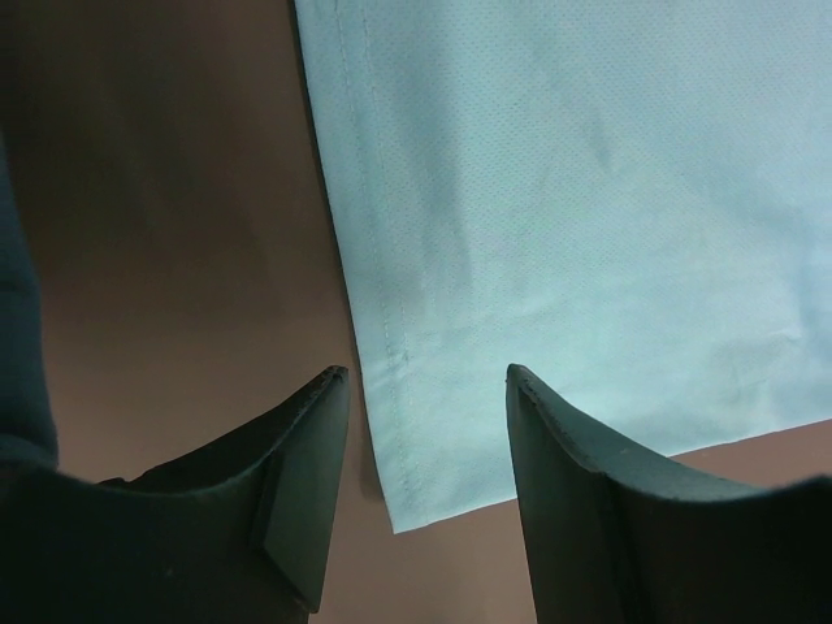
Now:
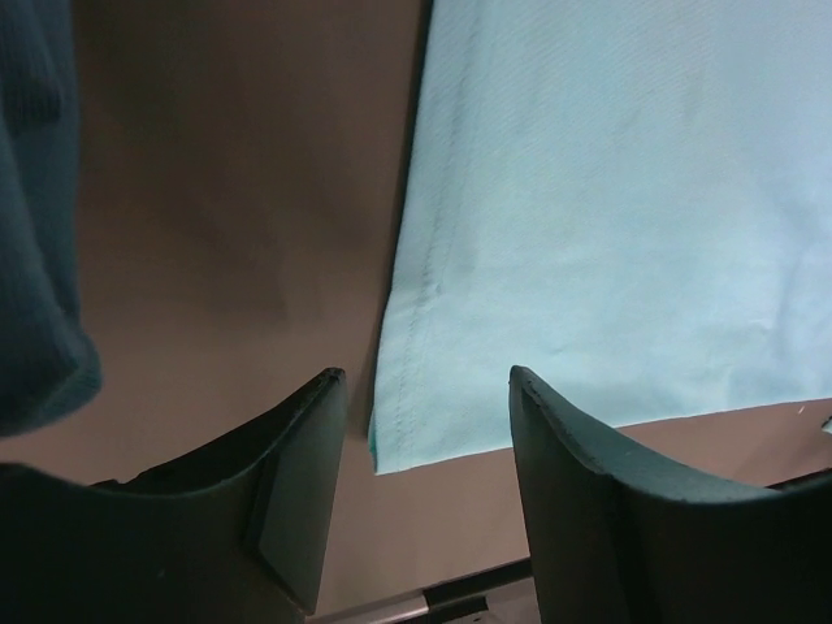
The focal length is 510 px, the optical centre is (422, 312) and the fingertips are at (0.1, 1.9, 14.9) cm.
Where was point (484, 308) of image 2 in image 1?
[461, 366]
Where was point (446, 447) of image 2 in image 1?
[462, 500]
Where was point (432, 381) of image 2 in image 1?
[429, 440]
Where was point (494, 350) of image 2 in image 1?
[487, 402]
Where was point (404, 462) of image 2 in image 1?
[420, 519]
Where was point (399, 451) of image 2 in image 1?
[412, 509]
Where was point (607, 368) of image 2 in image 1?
[623, 403]
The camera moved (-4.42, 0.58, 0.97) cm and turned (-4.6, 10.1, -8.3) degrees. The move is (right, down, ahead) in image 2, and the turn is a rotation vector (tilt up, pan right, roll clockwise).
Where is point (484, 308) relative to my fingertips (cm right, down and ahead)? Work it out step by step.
Match in image 1: (461, 366)
Lens distortion: small
With the camera's turn undone = (461, 366) rotated by (4.6, -10.1, 8.3) degrees = (366, 324)
Disparity in x = 366 - 484 = -118 px
Pixels from centre = 366 - 422 = -56 px
Depth = (focal length · move right - pixels from centre · move ahead) / disparity = (510 · (-4.42) - (-56) · 0.97) / (-118) = (-2254.2 - (-54.32)) / (-118) = -2199.88 / (-118) = 18.6 cm
Right of the camera = (x - centre x) · depth / focal length = (484 - 422) · 18.6 / 510 = 2.3 cm
Down from the camera = (y - centre y) · depth / focal length = (308 - 312) · 18.6 / 510 = -0.1 cm
Offset = (right, down, depth) - fingertips = (2.3, -0.1, 18.6) - (0.1, 1.9, 14.9) = (2.2, -2.0, 3.7) cm
Between the fingers? no
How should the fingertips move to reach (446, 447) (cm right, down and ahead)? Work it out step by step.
Match in image 1: (462, 500)
Lens distortion: small
With the camera's turn undone = (462, 500) rotated by (4.6, -10.1, 8.3) degrees = (348, 453)
Disparity in x = 348 - 446 = -98 px
Pixels from centre = 348 - 422 = -74 px
Depth = (focal length · move right - pixels from centre · move ahead) / disparity = (510 · (-4.42) - (-74) · 0.97) / (-98) = (-2254.2 - (-71.78)) / (-98) = -2182.42 / (-98) = 22.3 cm
Right of the camera = (x - centre x) · depth / focal length = (446 - 422) · 22.3 / 510 = 1.0 cm
Down from the camera = (y - centre y) · depth / focal length = (447 - 312) · 22.3 / 510 = 5.9 cm
Offset = (right, down, depth) - fingertips = (1.0, 5.9, 22.3) - (0.1, 1.9, 14.9) = (0.9, 4.0, 7.4) cm
Between the fingers? no
